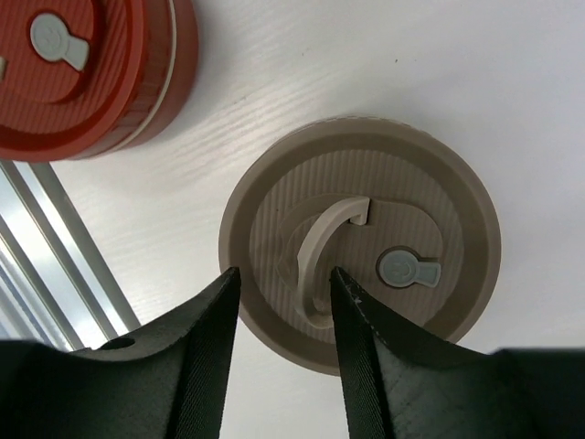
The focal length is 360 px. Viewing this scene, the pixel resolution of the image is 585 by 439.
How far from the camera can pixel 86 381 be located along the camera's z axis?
1.55 inches

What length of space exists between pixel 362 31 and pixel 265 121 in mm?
66

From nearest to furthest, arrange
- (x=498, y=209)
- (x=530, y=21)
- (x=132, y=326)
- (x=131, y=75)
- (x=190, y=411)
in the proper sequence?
(x=190, y=411) < (x=131, y=75) < (x=530, y=21) < (x=498, y=209) < (x=132, y=326)

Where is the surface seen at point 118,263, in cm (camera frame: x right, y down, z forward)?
(-11.3, 2.7, 23.2)

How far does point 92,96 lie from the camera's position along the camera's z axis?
0.144 meters

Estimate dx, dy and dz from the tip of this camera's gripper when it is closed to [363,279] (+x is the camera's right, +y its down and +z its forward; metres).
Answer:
(0.033, 0.003, 0.000)

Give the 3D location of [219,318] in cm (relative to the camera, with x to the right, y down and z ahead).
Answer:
(-1.9, 2.5, 9.4)

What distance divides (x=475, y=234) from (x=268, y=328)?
96 mm

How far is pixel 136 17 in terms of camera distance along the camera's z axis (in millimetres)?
128

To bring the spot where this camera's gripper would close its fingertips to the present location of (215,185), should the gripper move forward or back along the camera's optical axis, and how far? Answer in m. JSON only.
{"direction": "forward", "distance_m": 0.059}

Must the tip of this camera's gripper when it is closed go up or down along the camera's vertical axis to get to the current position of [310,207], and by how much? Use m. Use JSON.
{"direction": "up", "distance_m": 0.026}

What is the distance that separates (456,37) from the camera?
171 mm

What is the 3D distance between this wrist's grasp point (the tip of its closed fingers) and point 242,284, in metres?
0.021

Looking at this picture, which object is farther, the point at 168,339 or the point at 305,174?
the point at 305,174

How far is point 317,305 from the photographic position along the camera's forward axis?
15.3cm

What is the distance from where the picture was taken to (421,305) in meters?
0.149

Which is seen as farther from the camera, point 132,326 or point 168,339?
point 132,326

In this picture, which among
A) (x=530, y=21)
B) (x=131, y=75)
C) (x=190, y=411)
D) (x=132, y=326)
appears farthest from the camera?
(x=132, y=326)

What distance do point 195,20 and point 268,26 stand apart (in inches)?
1.44

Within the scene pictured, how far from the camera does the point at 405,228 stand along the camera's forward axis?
0.462 feet

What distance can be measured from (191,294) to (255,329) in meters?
0.086

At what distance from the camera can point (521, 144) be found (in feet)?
0.597

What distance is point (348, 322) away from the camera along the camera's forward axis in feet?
0.324

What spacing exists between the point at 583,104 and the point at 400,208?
0.388 ft

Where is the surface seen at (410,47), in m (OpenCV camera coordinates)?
(0.058, -0.086, 0.175)

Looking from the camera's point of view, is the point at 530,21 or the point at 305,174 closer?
the point at 305,174

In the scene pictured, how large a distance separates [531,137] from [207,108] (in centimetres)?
17.0
